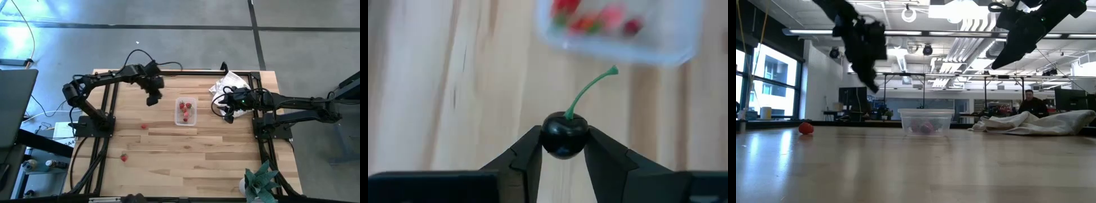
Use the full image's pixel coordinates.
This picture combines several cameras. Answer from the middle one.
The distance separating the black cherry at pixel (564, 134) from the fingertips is 20 millimeters.
